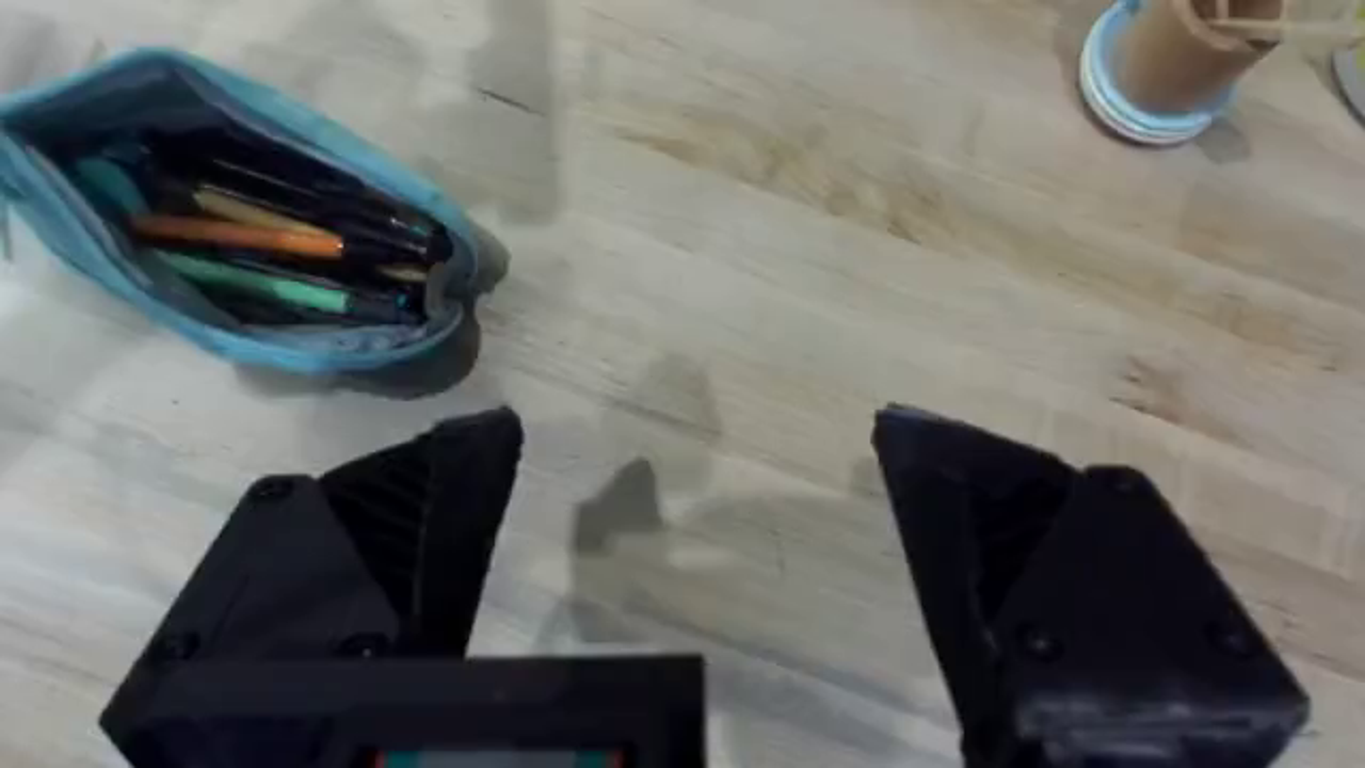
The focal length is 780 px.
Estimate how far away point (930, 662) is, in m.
0.378
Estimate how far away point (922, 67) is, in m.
0.429
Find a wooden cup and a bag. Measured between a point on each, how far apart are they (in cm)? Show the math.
Wooden cup: at (1178, 60), depth ≈ 37.0 cm
Bag: at (129, 97), depth ≈ 31.8 cm
Difference in the image plane ≈ 46.3 cm
Depth difference = 37.0 − 31.8 = 5.2 cm
Distance = √(difference in the image plane² + depth difference²) = √(46.3² + 5.2²) = 46.6 cm
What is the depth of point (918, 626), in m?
0.381
